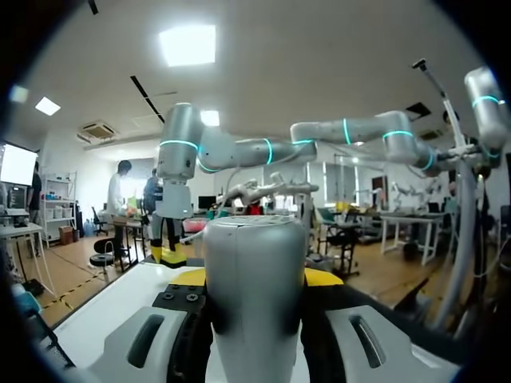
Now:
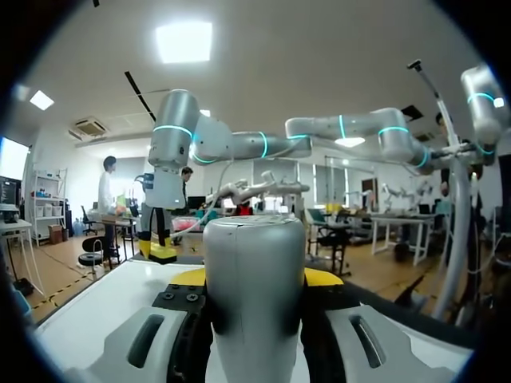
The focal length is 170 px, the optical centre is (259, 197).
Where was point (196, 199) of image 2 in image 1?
[207, 199]
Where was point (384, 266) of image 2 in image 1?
[393, 265]
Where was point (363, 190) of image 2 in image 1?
[373, 188]
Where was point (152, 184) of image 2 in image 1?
[162, 196]
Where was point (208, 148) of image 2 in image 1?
[214, 159]
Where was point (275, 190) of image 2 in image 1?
[284, 190]
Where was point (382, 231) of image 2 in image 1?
[392, 230]
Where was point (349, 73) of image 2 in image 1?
[355, 70]
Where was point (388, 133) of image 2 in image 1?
[392, 137]
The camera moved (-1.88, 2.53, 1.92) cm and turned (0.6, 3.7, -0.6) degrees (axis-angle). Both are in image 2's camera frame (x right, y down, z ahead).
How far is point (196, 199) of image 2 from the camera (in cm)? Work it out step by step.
Same point in image 1: (207, 199)
Lens distortion: small
Corrected for the turn = (207, 199) rotated by (-0.6, -3.7, 0.6) degrees = (195, 200)
Parallax in x = 195 - 196 = -1 px, too small to triangulate
Estimated depth ≈ 437.0 cm
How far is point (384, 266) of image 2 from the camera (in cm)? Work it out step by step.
Same point in image 1: (393, 265)
Lens distortion: too large to triangulate
Estimated depth ≈ 197.7 cm
